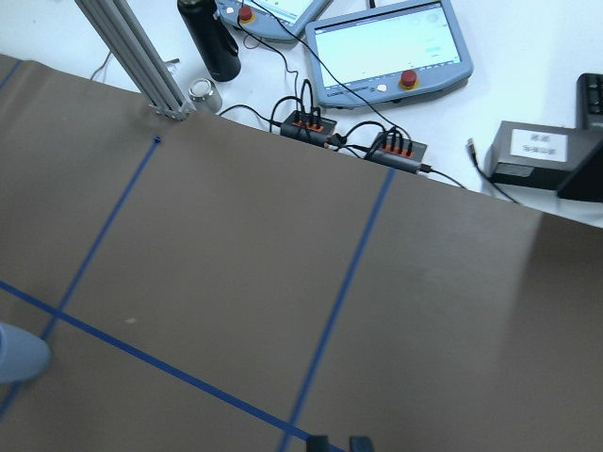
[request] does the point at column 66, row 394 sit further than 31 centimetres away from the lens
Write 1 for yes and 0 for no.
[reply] 1
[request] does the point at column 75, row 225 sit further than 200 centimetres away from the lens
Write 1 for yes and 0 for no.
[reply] 0
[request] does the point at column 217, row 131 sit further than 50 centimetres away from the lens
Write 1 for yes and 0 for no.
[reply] 1
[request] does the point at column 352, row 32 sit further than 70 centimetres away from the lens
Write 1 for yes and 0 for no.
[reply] 1
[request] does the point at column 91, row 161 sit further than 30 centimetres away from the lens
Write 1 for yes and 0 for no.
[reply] 1
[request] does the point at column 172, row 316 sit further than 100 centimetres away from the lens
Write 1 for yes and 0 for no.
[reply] 0
